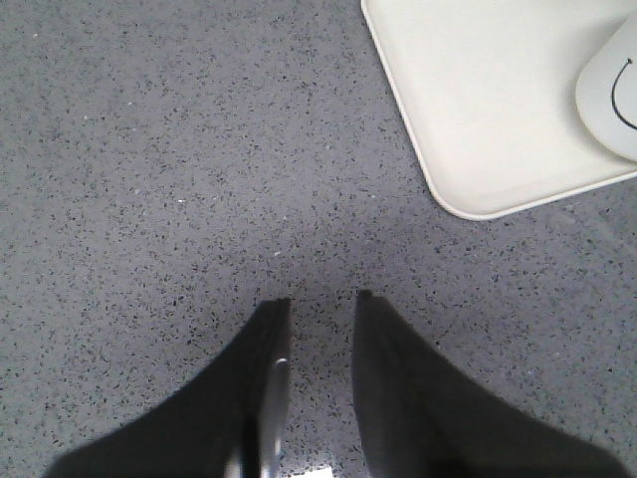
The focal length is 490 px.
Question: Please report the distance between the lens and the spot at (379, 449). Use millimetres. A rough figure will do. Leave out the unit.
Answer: 93

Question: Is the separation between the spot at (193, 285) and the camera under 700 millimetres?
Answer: yes

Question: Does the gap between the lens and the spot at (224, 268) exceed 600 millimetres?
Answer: no

